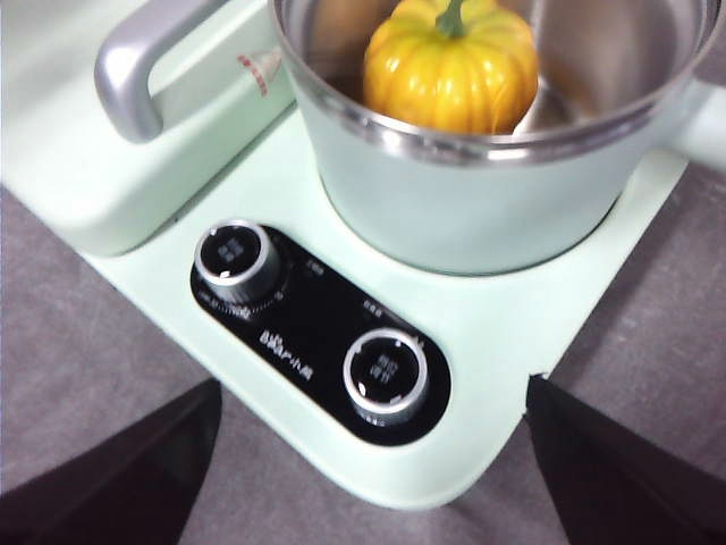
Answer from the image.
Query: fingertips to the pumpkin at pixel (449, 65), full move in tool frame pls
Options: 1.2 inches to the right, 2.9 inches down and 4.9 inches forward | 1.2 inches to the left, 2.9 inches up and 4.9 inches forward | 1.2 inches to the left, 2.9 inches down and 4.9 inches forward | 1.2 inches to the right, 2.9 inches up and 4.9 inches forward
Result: 1.2 inches to the right, 2.9 inches up and 4.9 inches forward
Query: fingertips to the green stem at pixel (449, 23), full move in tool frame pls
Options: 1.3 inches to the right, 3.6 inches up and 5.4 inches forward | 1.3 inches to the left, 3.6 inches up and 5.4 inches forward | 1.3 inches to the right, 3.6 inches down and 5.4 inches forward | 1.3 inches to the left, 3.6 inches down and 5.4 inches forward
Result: 1.3 inches to the right, 3.6 inches up and 5.4 inches forward
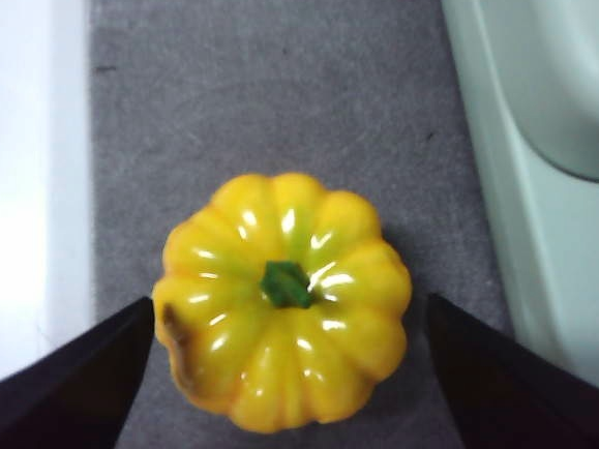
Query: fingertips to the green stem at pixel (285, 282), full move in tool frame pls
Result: 0.1 inches to the left, 0.3 inches up and 0.1 inches forward.
